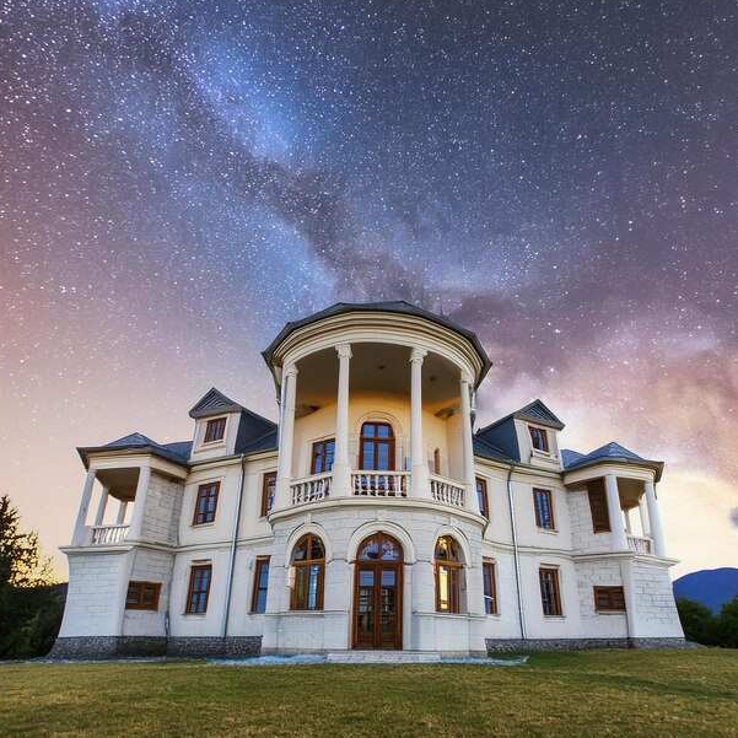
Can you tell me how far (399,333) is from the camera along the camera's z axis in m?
18.8

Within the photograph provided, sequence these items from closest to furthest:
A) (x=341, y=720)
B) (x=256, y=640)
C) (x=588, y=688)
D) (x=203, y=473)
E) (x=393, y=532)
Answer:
(x=341, y=720), (x=588, y=688), (x=393, y=532), (x=256, y=640), (x=203, y=473)

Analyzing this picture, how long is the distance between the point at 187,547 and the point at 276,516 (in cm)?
830

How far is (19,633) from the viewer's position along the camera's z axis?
3236 cm

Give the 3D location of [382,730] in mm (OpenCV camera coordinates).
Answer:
(151, 4013, 6122)

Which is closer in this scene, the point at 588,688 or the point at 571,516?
the point at 588,688

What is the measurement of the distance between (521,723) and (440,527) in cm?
1002

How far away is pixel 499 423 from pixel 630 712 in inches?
826

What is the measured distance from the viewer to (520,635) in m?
22.1

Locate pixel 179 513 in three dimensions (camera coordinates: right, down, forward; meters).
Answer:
(-8.43, 6.49, 24.73)

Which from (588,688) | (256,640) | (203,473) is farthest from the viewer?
(203,473)

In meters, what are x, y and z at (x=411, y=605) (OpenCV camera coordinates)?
(1.19, 6.55, 15.22)

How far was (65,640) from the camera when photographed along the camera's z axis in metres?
20.7

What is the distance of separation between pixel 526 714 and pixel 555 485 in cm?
1982

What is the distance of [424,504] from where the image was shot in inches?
642

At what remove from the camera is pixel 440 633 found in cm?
1525

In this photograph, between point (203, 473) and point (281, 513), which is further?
point (203, 473)

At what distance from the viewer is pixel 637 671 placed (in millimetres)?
12081

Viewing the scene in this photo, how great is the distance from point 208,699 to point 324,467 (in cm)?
1349

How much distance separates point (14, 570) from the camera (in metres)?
34.2

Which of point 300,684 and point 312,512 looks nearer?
point 300,684

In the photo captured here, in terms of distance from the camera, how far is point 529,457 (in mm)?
25883

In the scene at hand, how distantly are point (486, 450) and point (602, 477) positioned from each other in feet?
17.0
